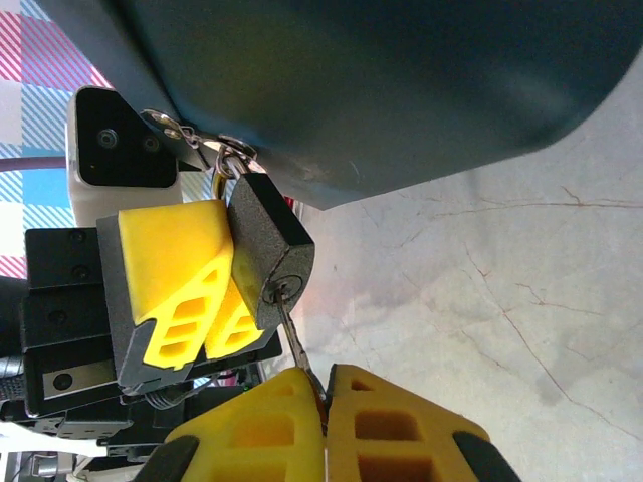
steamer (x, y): Steamer not visible
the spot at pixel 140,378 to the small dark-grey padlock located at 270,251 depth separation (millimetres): 38
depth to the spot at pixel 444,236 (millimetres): 157
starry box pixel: No starry box visible
